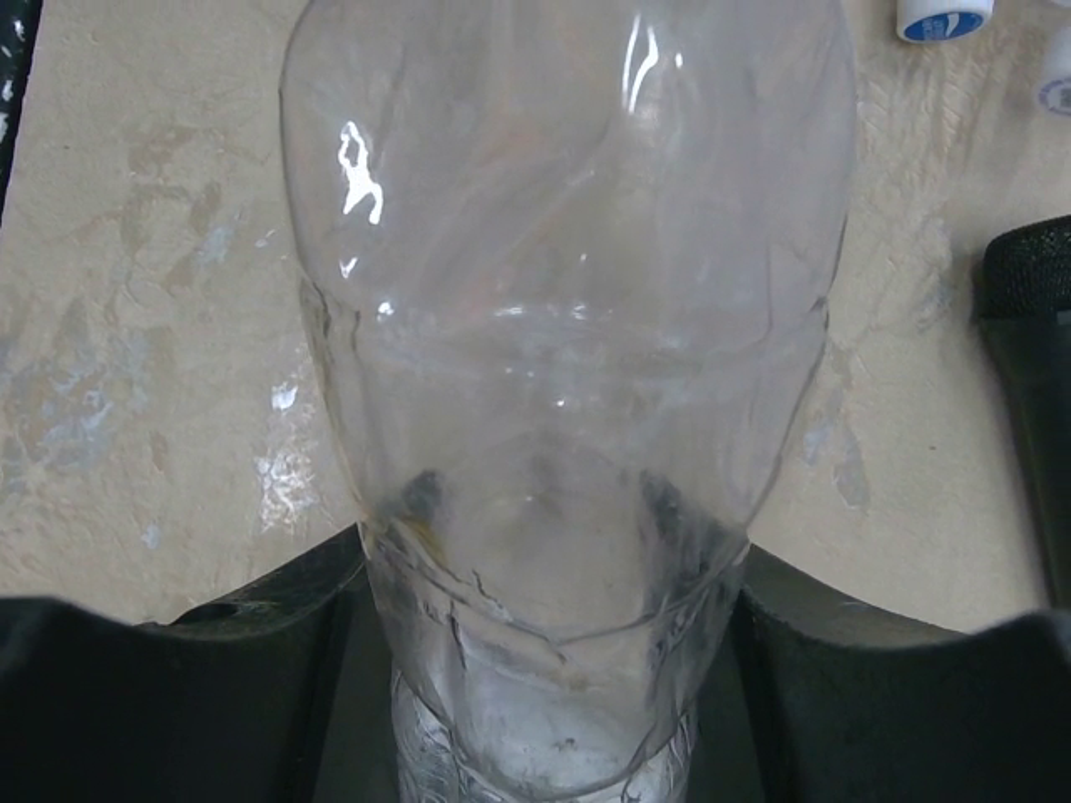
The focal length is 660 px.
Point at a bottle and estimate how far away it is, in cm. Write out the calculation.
Pixel: (569, 335)
Edges: (325, 401), (800, 401)
Apparent size = 800 - 325 = 475 px
Physical size ≈ 18.3 cm
Depth = focal length · physical size / apparent size = 660 · 18.3 / 475 = 25.4 cm
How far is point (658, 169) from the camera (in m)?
0.249
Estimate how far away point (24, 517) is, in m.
0.235
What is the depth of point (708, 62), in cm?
24.9
